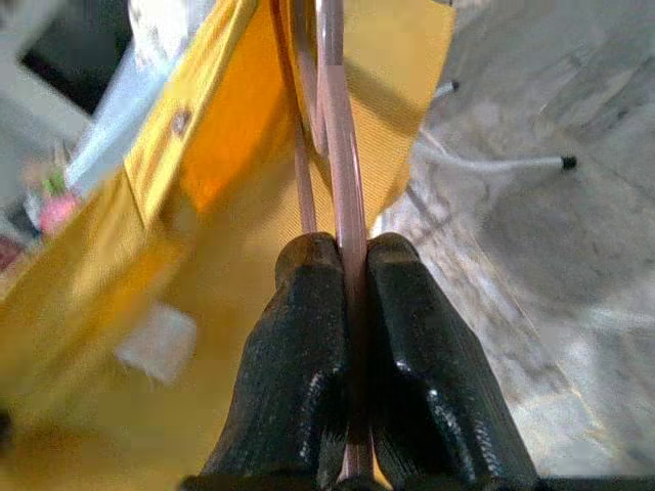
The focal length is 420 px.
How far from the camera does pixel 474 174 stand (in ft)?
3.477

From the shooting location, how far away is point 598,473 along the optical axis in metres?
0.628

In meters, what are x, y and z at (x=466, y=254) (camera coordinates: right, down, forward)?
(0.320, 0.030, 0.952)

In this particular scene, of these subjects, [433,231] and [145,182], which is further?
[433,231]

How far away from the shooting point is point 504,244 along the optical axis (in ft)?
2.969

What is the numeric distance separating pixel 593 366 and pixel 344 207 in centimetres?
79.1

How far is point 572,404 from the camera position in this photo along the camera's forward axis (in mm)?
688

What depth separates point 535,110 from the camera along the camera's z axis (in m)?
1.038

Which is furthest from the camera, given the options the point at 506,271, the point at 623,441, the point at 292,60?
the point at 506,271

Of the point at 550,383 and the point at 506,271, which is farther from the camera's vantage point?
the point at 506,271

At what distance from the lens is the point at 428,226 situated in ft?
3.499

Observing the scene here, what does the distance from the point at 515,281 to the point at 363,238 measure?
0.863 meters

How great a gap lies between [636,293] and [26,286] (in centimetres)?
85.7

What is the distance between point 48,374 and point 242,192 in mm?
100

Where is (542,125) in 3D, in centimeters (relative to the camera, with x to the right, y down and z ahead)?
(52.3, -28.1, 100.0)

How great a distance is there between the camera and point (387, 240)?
83 mm

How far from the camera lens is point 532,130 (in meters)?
1.012
